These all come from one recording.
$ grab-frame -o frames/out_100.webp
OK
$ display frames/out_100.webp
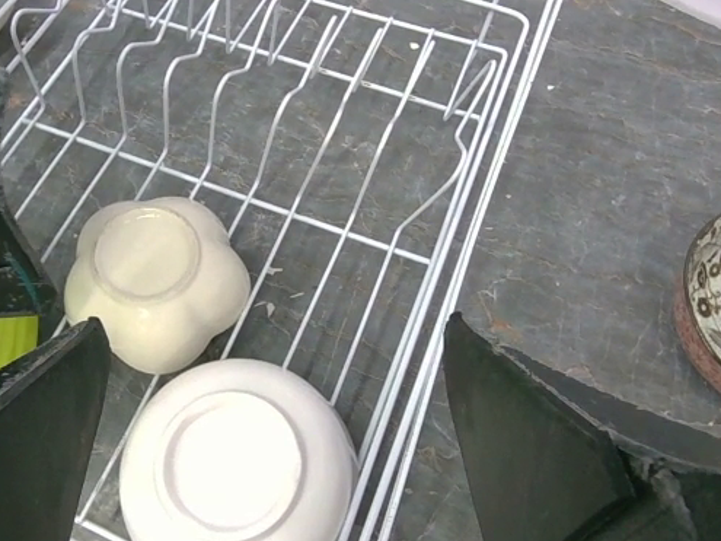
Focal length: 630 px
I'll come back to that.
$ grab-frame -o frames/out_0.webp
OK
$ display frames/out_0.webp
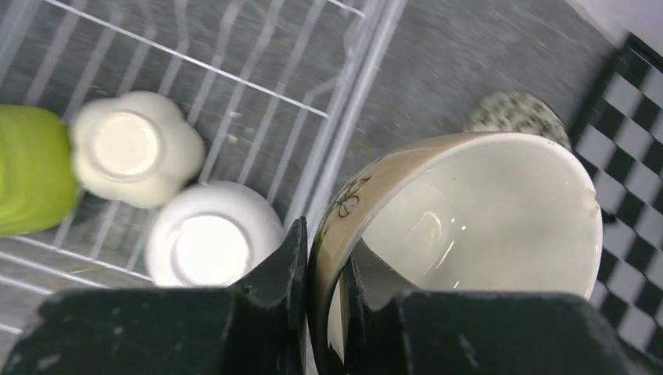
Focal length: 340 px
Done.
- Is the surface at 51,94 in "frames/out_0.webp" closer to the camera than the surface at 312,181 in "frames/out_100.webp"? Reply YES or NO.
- YES.
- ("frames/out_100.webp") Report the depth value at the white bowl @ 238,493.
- 24.4 cm.
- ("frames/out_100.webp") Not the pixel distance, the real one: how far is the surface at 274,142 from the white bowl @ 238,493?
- 24.1 cm.
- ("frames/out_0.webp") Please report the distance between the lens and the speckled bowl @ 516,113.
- 33.6 cm.
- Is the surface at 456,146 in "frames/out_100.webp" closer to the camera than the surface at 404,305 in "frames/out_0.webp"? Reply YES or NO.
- NO.
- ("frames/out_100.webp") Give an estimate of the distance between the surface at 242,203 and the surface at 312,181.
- 4.7 cm.
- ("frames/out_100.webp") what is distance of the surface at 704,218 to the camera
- 40.9 cm.
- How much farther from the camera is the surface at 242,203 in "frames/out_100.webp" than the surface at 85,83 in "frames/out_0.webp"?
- 8.5 cm.
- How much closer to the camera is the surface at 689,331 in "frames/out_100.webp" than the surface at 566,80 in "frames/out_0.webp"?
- 6.8 cm.
